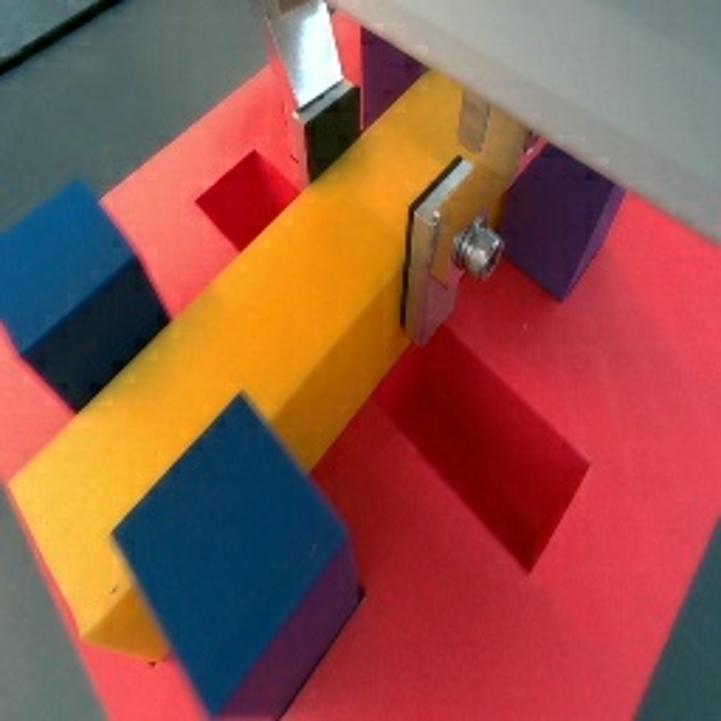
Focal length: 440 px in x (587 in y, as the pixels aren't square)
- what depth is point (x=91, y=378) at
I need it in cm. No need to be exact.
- 11 cm
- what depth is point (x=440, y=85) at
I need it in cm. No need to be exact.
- 15 cm
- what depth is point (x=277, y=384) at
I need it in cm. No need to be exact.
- 10 cm
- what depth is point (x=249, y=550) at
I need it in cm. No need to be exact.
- 8 cm
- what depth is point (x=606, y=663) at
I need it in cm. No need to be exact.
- 11 cm
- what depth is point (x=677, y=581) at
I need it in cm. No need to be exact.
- 12 cm
